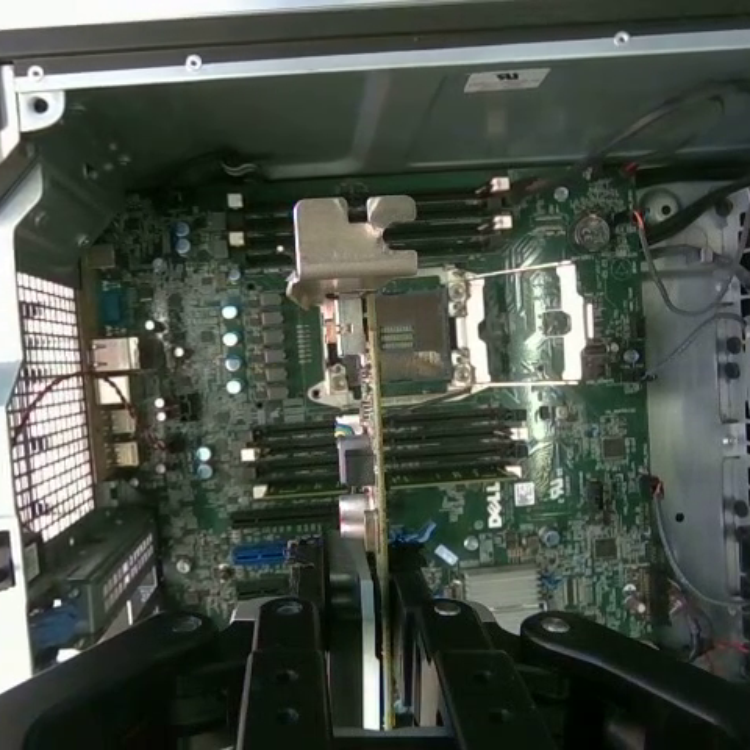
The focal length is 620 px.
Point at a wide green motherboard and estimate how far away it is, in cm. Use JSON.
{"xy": [519, 449], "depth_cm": 33.6}
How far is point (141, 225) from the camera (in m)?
0.341
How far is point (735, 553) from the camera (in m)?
0.368
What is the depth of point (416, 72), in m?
0.222
